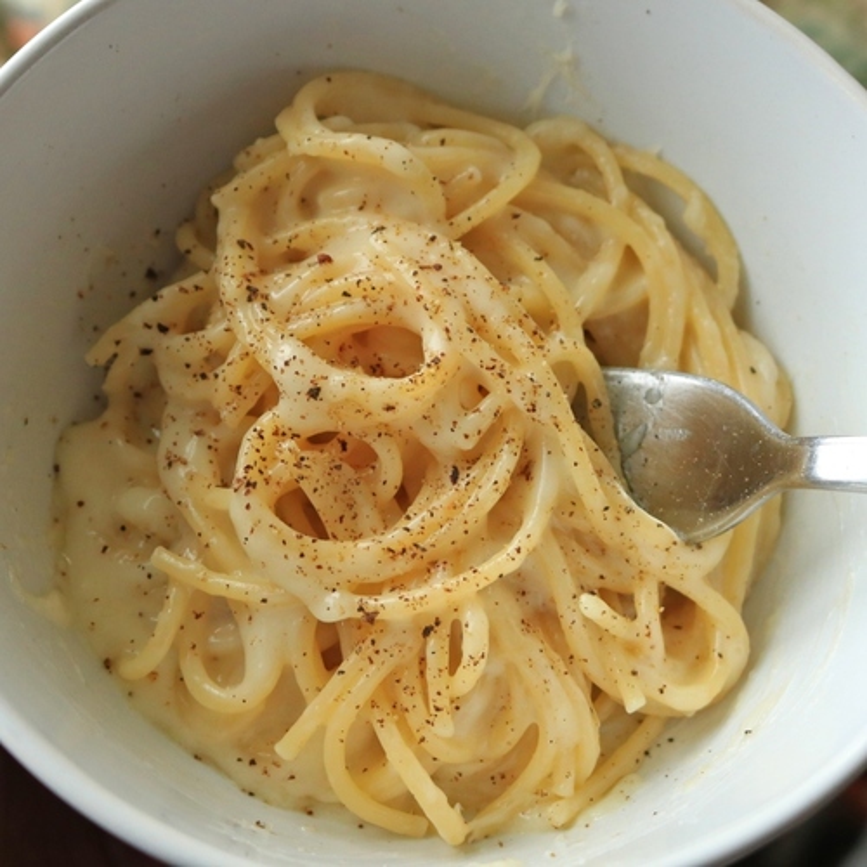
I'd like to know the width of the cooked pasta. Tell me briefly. For the cooked pasta, the width is 10.5 cm.
